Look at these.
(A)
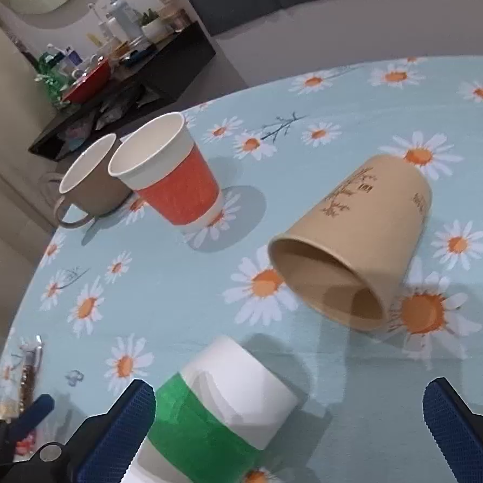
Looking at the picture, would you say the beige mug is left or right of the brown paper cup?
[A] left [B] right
A
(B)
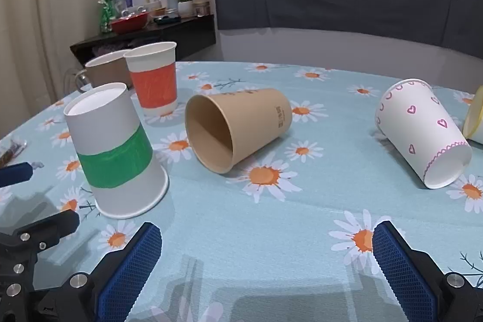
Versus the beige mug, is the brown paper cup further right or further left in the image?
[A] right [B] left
A
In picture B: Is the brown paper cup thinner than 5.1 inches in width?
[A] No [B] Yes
B
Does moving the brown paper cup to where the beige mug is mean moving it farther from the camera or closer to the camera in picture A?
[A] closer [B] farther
B
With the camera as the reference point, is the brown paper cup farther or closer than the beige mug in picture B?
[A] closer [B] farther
A
